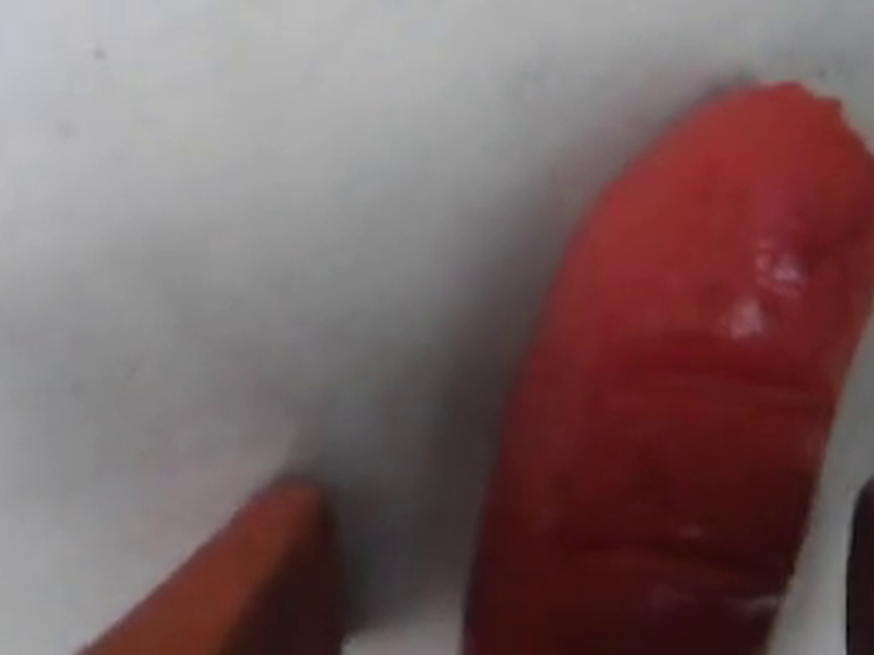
How far laterally do the gripper fingers have to travel to be aligned with the sausage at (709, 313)? -> right: 0.8 cm
in my own camera frame should I move up or down so I'm pointing straight at the sausage -> up
I'd like the distance from the camera to the sausage. -> roughly 9.5 cm
